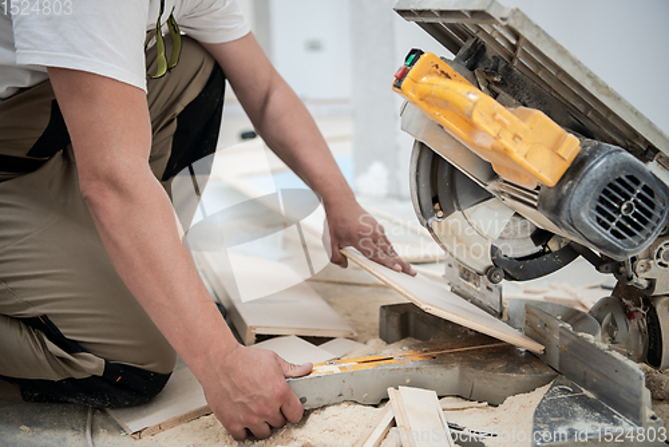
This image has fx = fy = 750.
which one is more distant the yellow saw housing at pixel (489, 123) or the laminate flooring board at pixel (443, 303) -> the laminate flooring board
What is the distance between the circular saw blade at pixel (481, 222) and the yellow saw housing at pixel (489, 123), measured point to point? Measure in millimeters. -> about 261 millimeters
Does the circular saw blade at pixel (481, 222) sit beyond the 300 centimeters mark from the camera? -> no
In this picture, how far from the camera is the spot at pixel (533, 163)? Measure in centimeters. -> about 83.6 centimeters
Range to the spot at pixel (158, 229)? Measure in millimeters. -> about 879 millimeters
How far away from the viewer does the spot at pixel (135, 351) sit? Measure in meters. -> about 1.056 meters
